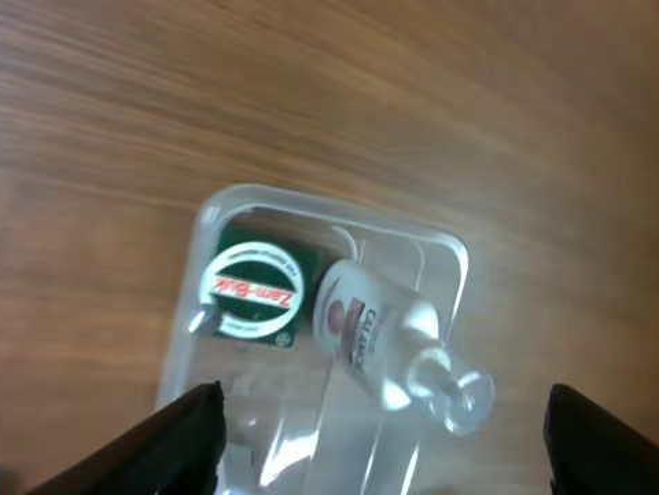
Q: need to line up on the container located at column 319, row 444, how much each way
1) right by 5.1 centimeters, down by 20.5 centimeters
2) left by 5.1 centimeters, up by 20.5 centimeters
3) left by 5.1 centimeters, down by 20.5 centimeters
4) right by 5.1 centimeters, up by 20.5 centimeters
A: 3
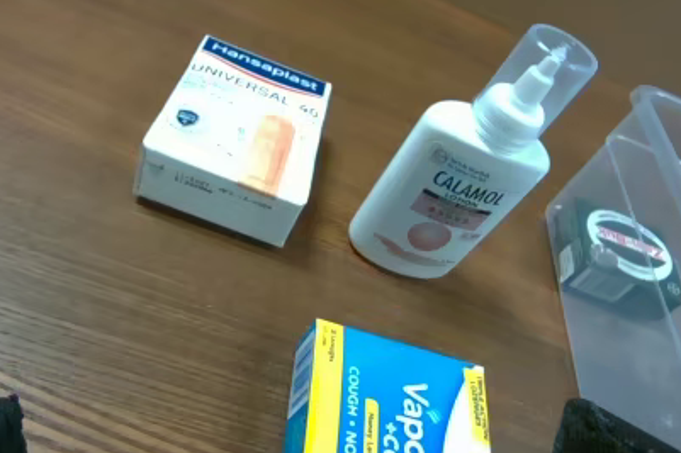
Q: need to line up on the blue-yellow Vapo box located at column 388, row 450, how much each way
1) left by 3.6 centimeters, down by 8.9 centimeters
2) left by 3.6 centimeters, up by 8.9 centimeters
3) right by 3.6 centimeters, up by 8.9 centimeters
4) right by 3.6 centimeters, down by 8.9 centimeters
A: 4
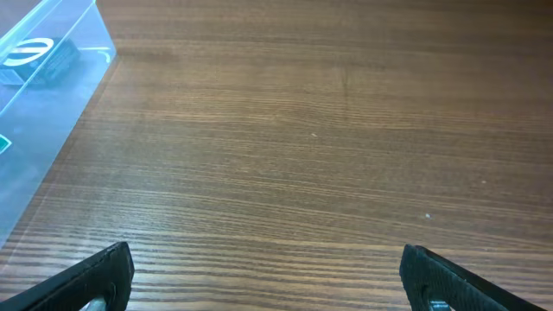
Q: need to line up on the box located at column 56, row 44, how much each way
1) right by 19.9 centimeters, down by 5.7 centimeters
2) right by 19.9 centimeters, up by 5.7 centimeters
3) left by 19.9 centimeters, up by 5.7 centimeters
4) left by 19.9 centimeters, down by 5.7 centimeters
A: 3
